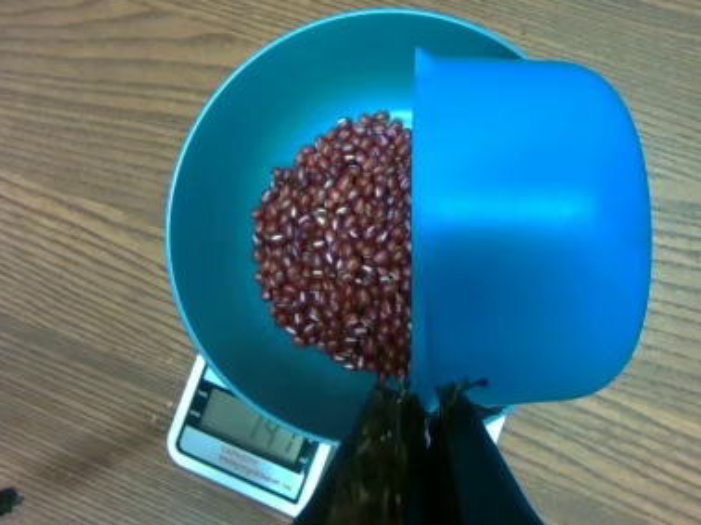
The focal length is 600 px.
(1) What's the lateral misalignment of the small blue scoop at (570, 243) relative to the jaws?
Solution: right by 2.5 cm
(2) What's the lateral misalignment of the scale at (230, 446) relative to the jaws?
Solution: left by 10.2 cm
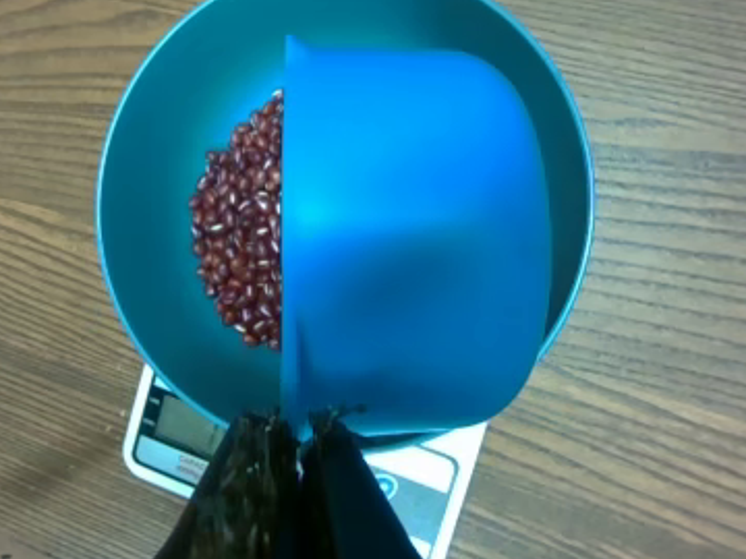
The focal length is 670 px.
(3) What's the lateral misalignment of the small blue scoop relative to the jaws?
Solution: right by 1.6 cm
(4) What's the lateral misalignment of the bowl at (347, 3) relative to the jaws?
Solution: right by 1.4 cm
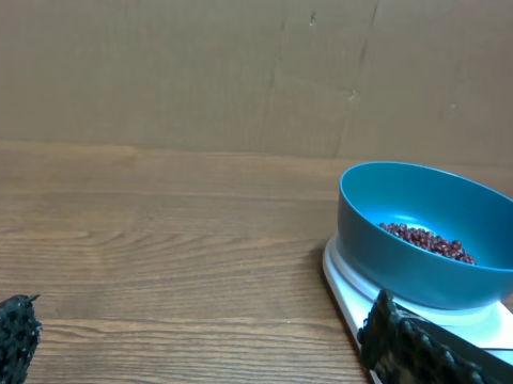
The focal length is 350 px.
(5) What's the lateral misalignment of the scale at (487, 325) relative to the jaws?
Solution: right by 23.8 cm
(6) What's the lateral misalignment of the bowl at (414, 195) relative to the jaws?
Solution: right by 22.6 cm
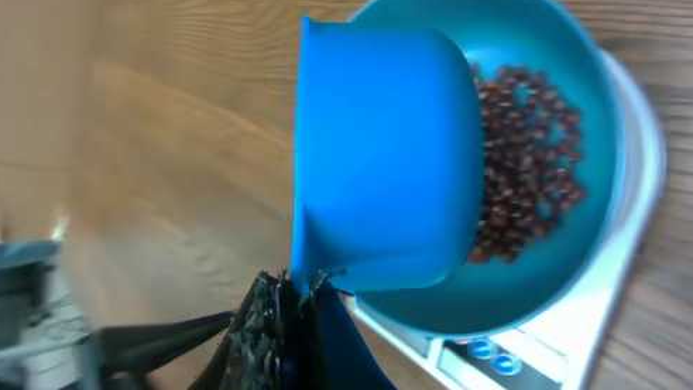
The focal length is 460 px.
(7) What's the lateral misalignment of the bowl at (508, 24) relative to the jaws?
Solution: right by 10.1 cm
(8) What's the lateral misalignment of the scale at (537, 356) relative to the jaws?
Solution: right by 12.2 cm
